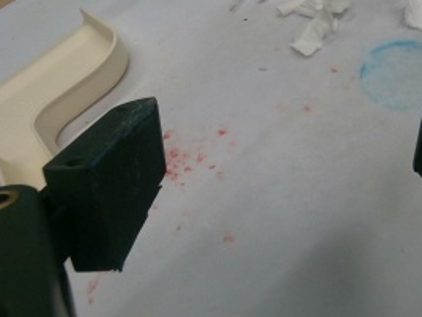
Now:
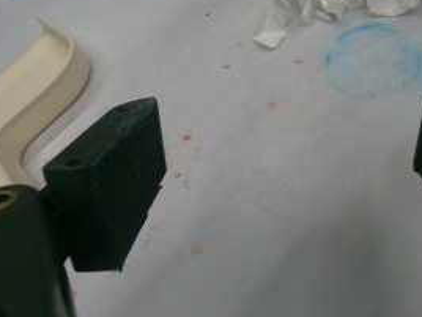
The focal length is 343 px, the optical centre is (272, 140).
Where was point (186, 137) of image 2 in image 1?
[221, 132]
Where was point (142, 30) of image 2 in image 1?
[181, 29]
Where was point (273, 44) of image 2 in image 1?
[309, 52]
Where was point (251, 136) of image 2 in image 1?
[285, 135]
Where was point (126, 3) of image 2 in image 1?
[166, 3]
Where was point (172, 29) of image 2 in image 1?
[210, 30]
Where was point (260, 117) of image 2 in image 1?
[295, 119]
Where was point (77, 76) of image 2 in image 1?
[117, 66]
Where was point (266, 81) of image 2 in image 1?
[302, 85]
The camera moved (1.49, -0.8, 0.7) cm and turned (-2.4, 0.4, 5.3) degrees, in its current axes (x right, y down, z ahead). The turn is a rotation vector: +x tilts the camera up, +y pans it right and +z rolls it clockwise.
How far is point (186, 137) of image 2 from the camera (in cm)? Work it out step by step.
Match in image 1: (221, 132)
Lens distortion: small
Corrected for the turn = (221, 132) rotated by (2.4, -0.4, -5.3) degrees = (217, 122)
Shift in x = 217 − 186 = 31 px
Pixels from centre = 217 − 272 = -55 px
Depth = (focal length × move right − pixels from centre × move ahead) ÷ shift = (343 × 1.49 − (-55) × 0.7) ÷ 31 = (511.07 − (-38.5)) ÷ 31 = 549.57 ÷ 31 = 17.7 cm
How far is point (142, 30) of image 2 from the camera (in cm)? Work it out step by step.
Match in image 1: (181, 29)
Lens distortion: small
Corrected for the turn = (181, 29) rotated by (2.4, -0.4, -5.3) degrees = (166, 22)
Shift in x = 166 − 142 = 24 px
Pixels from centre = 166 − 272 = -106 px
Depth = (focal length × move right − pixels from centre × move ahead) ÷ shift = (343 × 1.49 − (-106) × 0.7) ÷ 24 = (511.07 − (-74.2)) ÷ 24 = 585.27 ÷ 24 = 24.4 cm
